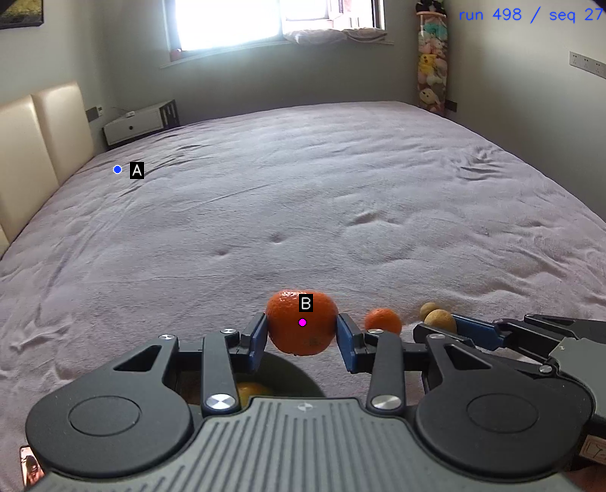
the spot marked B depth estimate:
5.8 inches
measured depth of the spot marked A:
38.4 inches
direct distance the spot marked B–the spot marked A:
47.8 inches
